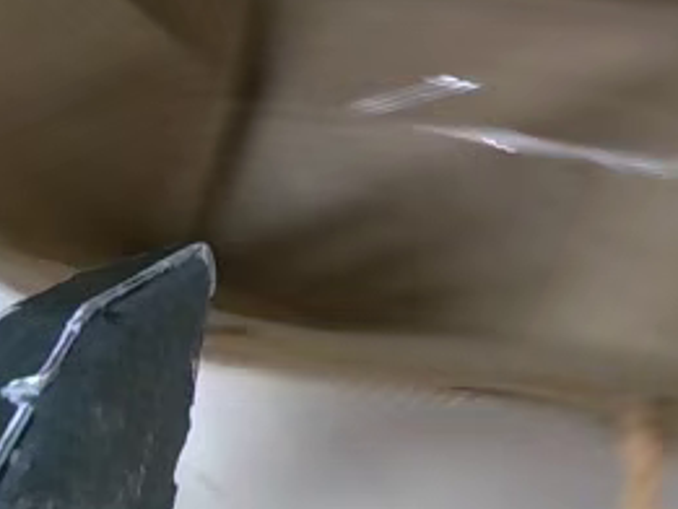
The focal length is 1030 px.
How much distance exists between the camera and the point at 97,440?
0.257 feet

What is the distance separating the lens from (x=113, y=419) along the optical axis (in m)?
0.081

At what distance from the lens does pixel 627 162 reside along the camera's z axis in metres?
0.210

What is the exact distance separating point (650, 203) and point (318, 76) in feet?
0.255

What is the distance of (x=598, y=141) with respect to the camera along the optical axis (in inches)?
8.38

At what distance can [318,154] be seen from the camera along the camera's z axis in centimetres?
22.4

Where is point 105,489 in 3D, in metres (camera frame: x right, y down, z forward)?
(-0.017, 0.017, 0.079)

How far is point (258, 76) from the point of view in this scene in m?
0.230

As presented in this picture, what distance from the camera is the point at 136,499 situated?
8.5 centimetres

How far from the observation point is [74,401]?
0.246 ft

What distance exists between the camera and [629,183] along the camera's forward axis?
209 millimetres

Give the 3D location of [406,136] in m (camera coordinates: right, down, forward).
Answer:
(0.015, -0.026, 0.222)

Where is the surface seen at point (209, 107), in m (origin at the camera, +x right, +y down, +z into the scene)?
(-0.027, -0.032, 0.224)

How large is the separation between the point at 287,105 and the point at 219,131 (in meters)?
0.016
